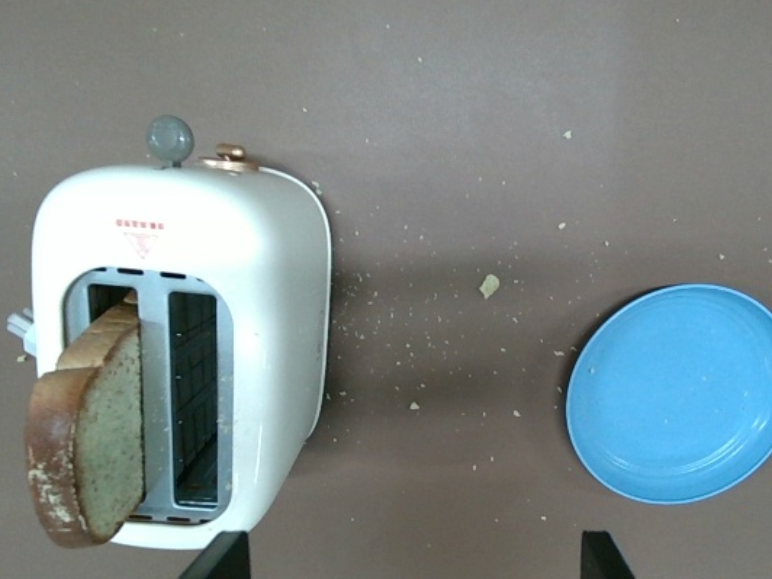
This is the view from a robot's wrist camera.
In the wrist cam, what up/down offset separates the end effector's pointing axis from the white toaster @ x=261, y=296? (Unit: cm)
Up by 6.8 centimeters.

Should the hand be moved left or right to match up with the white toaster @ x=261, y=296?
Left.

What's the camera's distance to the white toaster @ x=261, y=296? (Unit: cm)
29.7 centimeters.

